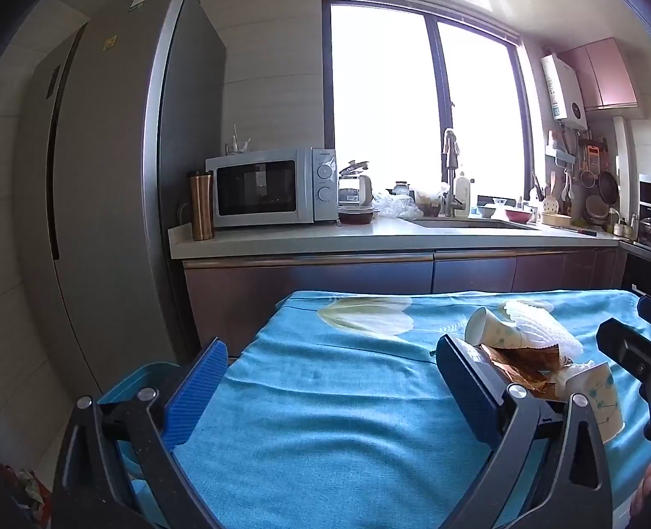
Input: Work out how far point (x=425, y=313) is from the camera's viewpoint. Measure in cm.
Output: That's 40.4 centimetres.
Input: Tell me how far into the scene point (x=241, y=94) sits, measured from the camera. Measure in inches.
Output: It's 39.8 inches away.
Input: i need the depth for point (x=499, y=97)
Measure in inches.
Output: 45.7 inches.
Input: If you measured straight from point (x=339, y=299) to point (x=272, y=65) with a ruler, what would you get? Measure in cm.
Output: Around 119.5 centimetres.
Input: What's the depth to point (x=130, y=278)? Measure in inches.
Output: Around 22.2 inches.
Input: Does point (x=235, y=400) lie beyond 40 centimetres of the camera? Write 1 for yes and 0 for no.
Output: 0
